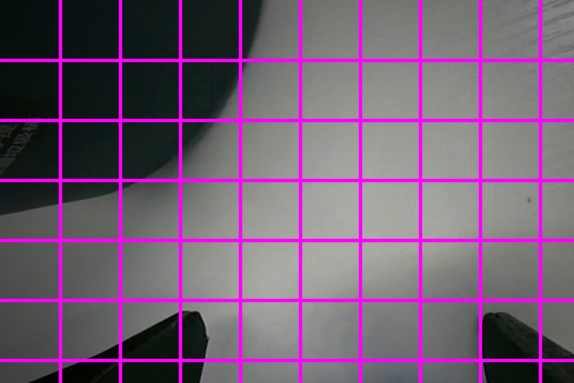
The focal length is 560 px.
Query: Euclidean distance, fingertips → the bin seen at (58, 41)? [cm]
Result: Estimated at 9.0 centimeters.
